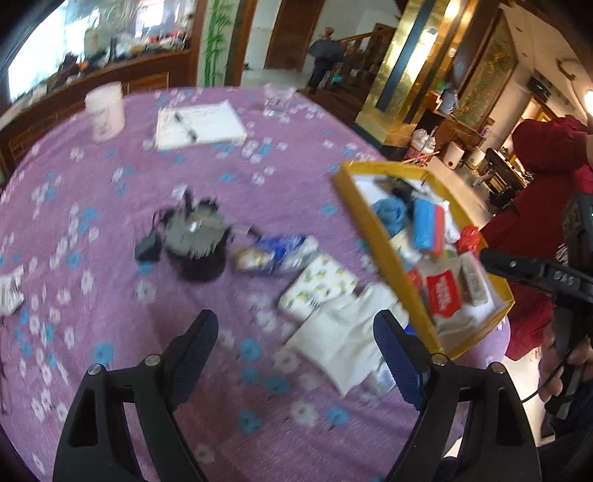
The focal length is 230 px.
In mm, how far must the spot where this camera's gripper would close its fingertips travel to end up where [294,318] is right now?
93

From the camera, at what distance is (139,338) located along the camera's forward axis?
0.163 meters

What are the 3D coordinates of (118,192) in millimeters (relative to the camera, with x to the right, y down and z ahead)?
(-256, -83, 246)

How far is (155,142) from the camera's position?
31.8 cm

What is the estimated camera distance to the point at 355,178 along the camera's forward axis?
0.367 m

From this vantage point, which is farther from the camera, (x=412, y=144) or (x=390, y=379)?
(x=412, y=144)

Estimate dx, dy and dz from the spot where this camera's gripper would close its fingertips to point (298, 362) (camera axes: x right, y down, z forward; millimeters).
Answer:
(2, 69, 62)

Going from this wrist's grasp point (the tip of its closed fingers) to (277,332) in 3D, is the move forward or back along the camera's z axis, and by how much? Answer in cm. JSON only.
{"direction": "forward", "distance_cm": 7.5}

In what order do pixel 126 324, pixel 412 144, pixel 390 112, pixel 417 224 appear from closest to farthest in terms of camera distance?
pixel 126 324
pixel 417 224
pixel 390 112
pixel 412 144

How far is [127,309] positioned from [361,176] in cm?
38.5

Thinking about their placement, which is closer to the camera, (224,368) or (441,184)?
(224,368)

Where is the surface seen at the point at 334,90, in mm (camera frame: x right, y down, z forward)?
(567, -2329, 2695)

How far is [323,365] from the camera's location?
0.184 m

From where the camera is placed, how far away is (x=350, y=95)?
2542mm

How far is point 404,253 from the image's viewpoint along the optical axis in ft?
0.890

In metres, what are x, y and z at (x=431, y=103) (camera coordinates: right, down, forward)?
(1.368, -1.478, 1.634)

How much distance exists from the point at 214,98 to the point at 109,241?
47.4cm

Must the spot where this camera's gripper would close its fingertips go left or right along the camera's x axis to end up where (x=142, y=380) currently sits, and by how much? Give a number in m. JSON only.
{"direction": "left", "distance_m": 0.053}

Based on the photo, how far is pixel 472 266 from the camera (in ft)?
0.861

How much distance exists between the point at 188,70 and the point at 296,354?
4.077 ft

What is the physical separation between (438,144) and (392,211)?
10.132ft

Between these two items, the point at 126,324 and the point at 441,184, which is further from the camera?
the point at 441,184

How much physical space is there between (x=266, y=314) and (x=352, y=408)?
0.415ft

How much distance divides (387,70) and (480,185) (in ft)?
9.596

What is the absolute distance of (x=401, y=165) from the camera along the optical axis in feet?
1.232

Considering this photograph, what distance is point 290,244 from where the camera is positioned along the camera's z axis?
8.81 inches

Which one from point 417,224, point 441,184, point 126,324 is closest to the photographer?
point 126,324
